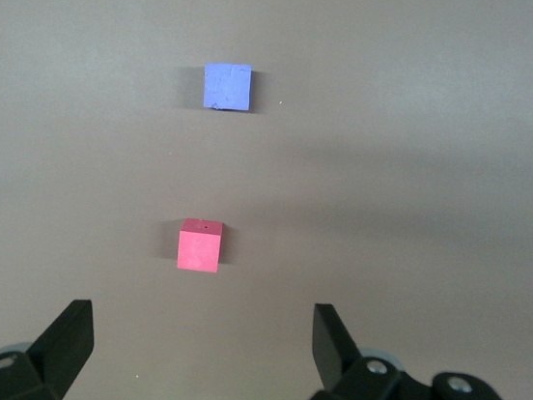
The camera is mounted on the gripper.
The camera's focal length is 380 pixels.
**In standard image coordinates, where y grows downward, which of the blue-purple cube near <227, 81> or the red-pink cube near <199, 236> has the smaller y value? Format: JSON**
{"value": "the blue-purple cube"}

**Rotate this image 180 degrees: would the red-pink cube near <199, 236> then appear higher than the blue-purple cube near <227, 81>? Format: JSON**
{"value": "yes"}

